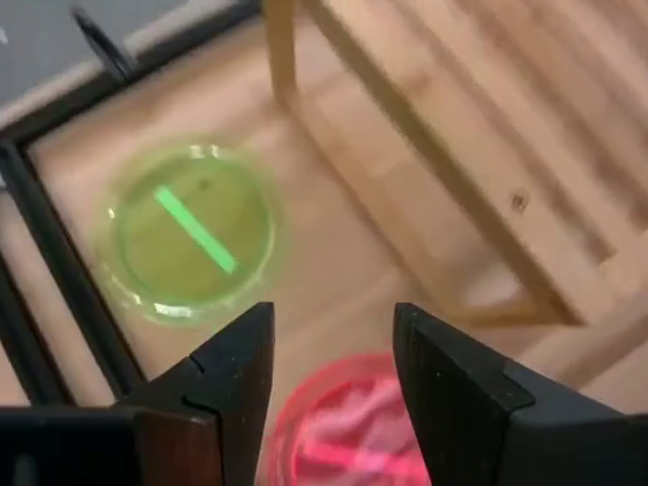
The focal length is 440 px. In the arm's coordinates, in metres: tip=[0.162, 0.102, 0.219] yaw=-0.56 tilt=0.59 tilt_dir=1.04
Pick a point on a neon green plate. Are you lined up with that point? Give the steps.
Neon green plate: at (186, 245)
Where the gripper would land: (319, 345)
Gap right in the picture ≈ -0.110 m
Gap up in the picture ≈ 0.082 m
Picture right, in the arm's axes = (cos(yaw), sin(yaw)) = (cos(-0.56), sin(-0.56)) = (0.847, -0.531)
Picture up, in the arm's axes = (-sin(yaw), cos(yaw)) = (0.531, 0.847)
Move = gap right × picture right + gap up × picture up = -0.110 × (0.847, -0.531) + 0.082 × (0.531, 0.847) = (-0.050, 0.128) m
Target = tip + move = (0.162, 0.102) + (-0.050, 0.128) = (0.112, 0.230) m
Length of the move = √((-0.050)² + 0.128²) = 0.137 m
Lined up (within 0.02 m)? 0.137 ≥ 0.02, so no
